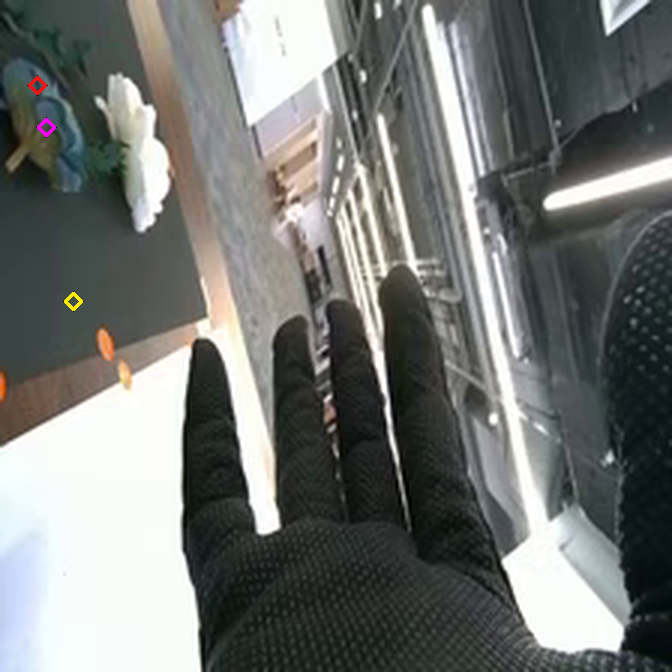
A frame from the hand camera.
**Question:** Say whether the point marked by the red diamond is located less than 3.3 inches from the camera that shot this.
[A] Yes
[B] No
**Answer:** [B]

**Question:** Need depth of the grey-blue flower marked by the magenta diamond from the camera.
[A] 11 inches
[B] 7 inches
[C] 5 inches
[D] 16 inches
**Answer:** [B]

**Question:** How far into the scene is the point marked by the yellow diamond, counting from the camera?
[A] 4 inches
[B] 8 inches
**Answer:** [B]

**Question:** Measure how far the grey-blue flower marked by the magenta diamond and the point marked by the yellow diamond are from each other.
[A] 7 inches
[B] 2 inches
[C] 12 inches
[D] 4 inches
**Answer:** [B]

